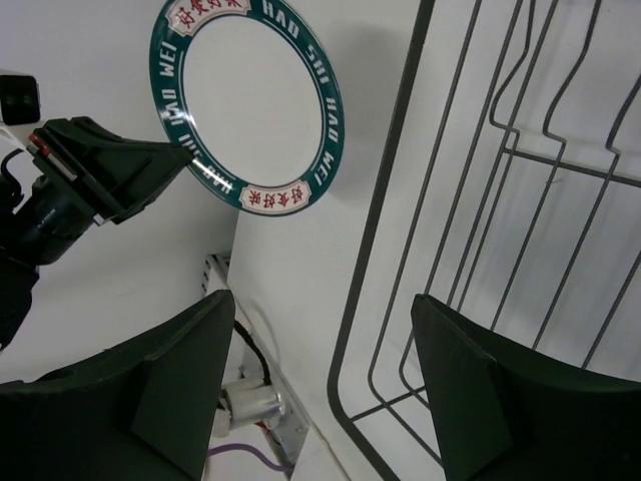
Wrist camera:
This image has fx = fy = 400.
camera-to-pixel (469, 221) distance: 13 in
farther from lens, pixel (173, 294) or pixel (451, 36): pixel (173, 294)
pixel (103, 418) vs pixel (603, 262) farther: pixel (603, 262)
pixel (135, 146) ↔ pixel (451, 36) distance: 11 in
